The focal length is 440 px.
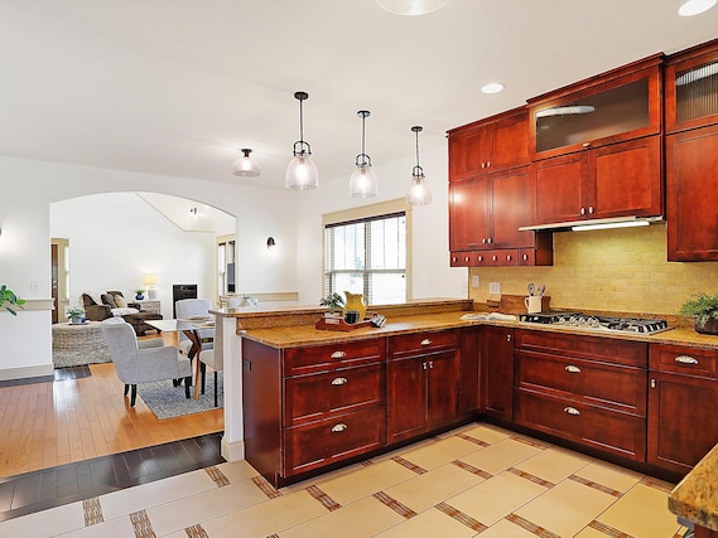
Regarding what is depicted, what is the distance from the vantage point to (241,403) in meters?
3.10

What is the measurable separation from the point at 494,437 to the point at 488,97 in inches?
105

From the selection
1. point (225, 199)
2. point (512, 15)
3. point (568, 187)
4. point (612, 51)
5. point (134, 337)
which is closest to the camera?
point (512, 15)

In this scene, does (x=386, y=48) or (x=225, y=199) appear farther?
(x=225, y=199)

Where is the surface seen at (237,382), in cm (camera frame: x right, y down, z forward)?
(-85, 80, 308)

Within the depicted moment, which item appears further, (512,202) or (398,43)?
(512,202)

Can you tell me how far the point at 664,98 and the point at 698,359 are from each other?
1668 mm

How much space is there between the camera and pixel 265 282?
7.25 metres

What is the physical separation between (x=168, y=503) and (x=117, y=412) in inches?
78.9

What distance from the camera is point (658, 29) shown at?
8.09 feet

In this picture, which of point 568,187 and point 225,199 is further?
point 225,199

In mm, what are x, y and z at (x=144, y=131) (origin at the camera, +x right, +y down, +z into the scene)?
(-2059, -1320, 4206)

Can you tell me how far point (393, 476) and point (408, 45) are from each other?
2.68 metres

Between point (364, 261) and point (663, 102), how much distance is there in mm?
3962

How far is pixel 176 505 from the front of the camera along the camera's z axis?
97.3 inches

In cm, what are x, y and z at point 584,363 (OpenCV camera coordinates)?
(155, 65, 300)

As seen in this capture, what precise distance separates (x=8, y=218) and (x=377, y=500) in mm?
5465

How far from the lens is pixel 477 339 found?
3.65 meters

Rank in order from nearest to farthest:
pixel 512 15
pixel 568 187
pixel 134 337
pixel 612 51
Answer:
pixel 512 15 < pixel 612 51 < pixel 568 187 < pixel 134 337

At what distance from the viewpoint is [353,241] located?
6356mm

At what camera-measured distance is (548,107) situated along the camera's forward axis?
3.42 m

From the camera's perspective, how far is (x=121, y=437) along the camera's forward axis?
11.4ft

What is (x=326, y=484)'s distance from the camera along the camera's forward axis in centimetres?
271
